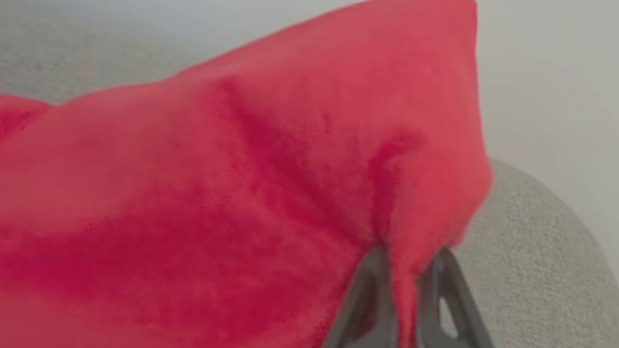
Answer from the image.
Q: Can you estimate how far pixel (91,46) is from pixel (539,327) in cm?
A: roughly 22.6 cm
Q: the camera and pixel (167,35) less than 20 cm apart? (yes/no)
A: no
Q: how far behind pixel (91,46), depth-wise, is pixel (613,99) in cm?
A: Depth difference is 12.1 cm.
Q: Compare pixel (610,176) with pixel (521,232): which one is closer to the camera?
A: That would be pixel (521,232).
